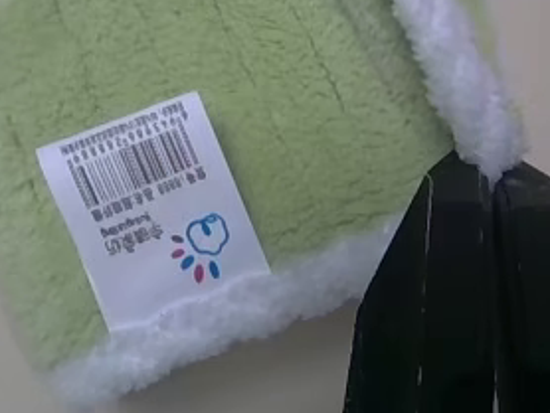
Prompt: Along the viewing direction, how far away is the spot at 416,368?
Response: 8 centimetres

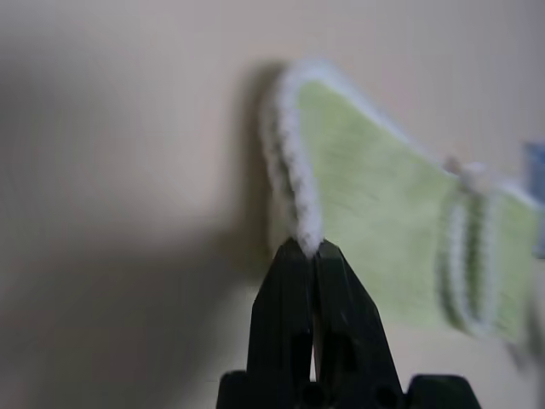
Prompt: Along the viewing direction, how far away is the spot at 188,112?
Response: 14 centimetres

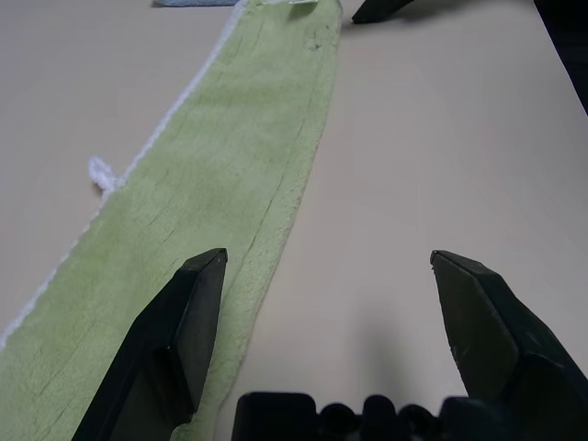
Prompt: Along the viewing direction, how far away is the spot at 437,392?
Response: 16 centimetres

